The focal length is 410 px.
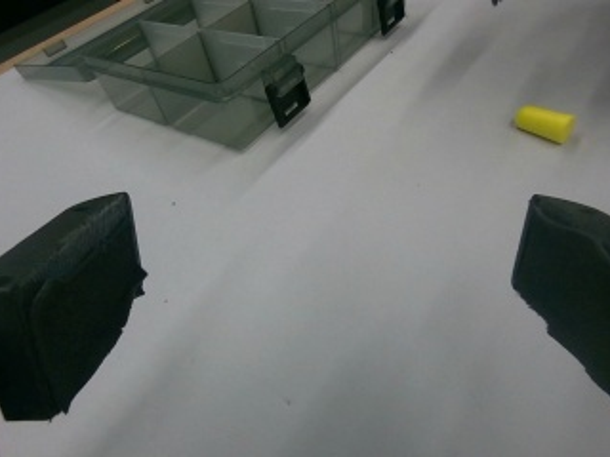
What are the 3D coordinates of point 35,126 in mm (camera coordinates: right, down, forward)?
(-195, -74, 292)

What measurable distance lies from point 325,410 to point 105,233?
8.5 centimetres

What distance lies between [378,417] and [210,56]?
0.225 meters

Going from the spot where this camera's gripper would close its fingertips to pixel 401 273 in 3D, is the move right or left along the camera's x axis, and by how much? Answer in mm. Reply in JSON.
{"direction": "right", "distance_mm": 28}

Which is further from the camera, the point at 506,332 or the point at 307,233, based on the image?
the point at 307,233

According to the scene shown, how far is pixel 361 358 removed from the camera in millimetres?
137

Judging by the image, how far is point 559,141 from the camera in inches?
7.37

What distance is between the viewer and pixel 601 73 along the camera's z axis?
0.222m

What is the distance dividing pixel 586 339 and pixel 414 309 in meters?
0.073

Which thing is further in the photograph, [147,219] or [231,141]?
[231,141]

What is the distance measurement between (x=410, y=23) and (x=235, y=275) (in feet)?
0.781

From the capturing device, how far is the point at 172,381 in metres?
0.142

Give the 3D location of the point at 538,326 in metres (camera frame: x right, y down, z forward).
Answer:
(0.076, 0.032, 0.135)

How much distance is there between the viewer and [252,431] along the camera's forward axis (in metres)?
0.126

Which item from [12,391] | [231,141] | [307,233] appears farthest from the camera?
[231,141]

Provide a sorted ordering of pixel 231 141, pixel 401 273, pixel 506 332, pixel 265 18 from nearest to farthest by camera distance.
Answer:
pixel 506 332, pixel 401 273, pixel 231 141, pixel 265 18

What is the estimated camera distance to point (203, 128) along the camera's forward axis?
23.4 cm

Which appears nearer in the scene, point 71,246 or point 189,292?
point 71,246

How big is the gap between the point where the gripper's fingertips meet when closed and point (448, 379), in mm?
56

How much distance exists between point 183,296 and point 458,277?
0.106 m

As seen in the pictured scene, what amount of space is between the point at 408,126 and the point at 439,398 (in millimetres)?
142

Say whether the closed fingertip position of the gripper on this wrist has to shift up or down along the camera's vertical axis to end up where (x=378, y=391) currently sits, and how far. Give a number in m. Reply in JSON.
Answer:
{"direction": "down", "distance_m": 0.044}

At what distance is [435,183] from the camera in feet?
0.612

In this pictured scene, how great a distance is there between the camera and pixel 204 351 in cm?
14.8

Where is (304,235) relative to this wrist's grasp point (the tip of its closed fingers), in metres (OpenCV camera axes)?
(-0.009, -0.004, 0.065)

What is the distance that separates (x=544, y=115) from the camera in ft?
0.624

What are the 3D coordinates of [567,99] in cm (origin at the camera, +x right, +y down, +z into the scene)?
(13.4, -6.6, 21.2)
